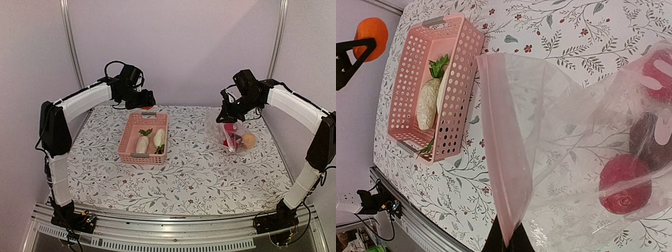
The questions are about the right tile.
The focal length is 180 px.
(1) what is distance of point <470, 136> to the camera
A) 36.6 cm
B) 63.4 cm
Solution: A
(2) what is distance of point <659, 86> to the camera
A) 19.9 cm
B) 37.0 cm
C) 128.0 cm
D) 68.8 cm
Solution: A
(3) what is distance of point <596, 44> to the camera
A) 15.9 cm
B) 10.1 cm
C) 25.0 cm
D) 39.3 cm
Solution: C
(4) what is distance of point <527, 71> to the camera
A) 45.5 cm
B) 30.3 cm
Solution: B
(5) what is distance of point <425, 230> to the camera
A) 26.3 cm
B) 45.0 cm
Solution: B
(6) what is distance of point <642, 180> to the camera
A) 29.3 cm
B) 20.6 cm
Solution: B
